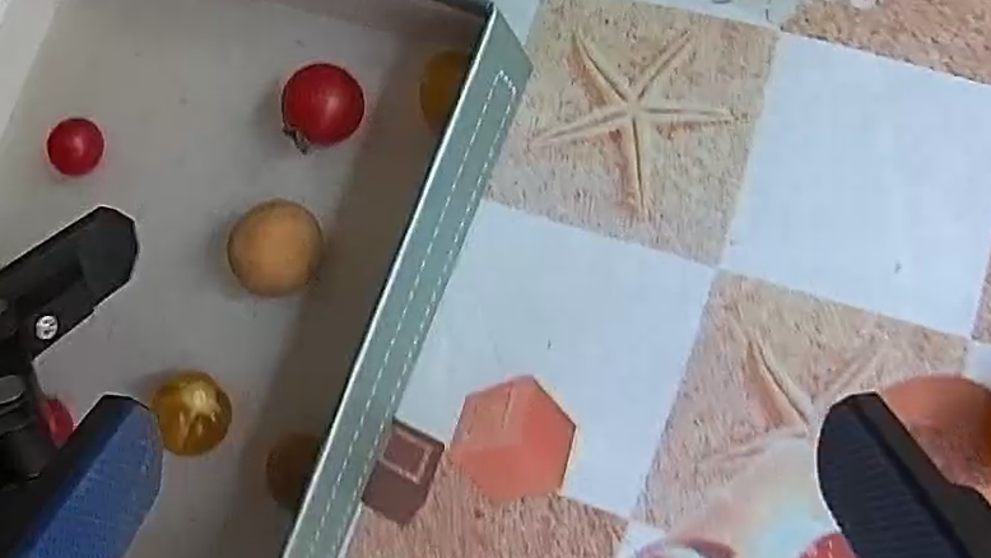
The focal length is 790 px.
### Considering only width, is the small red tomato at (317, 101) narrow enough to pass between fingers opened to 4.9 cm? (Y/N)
Y

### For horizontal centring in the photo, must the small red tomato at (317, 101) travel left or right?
right

